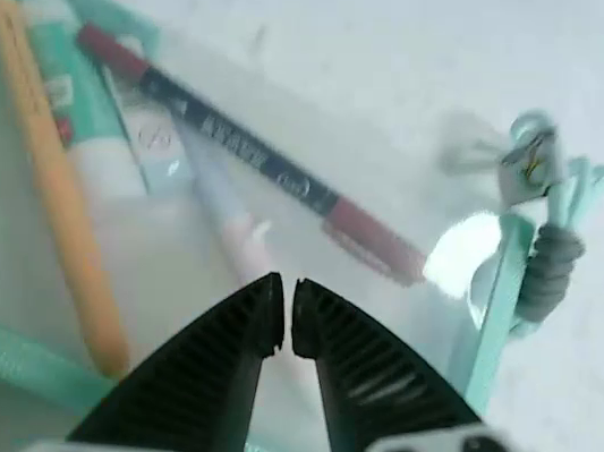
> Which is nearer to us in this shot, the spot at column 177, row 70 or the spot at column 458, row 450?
The spot at column 458, row 450.
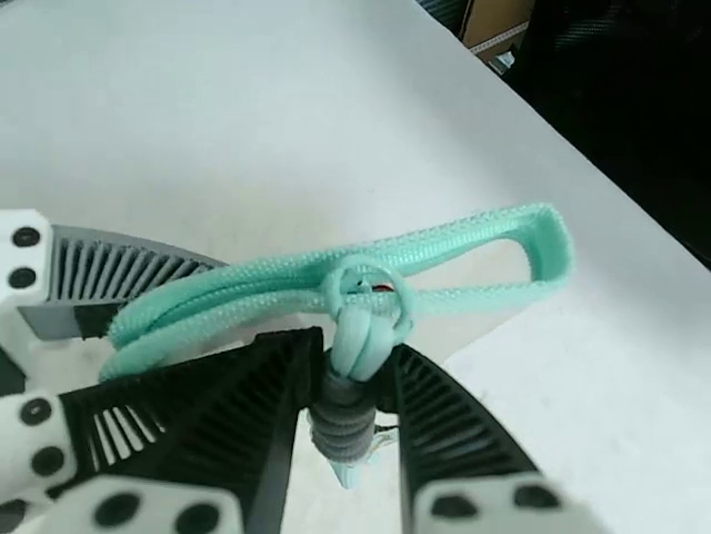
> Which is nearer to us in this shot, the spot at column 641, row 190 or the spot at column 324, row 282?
The spot at column 324, row 282.
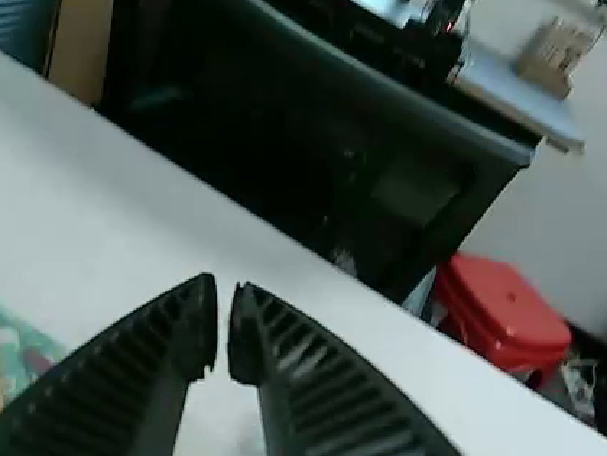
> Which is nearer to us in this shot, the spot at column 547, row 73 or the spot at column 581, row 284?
The spot at column 547, row 73.
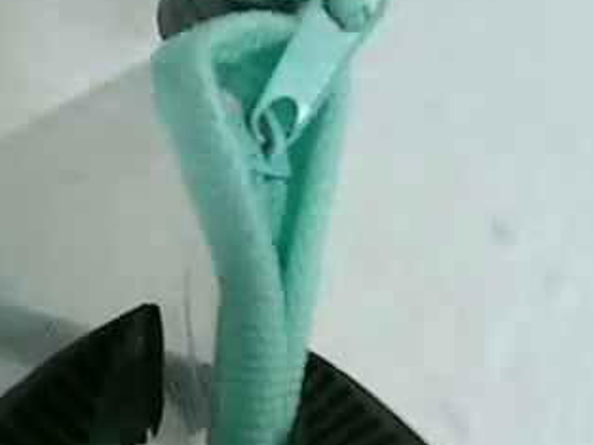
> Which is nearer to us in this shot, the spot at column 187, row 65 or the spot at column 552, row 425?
The spot at column 187, row 65.
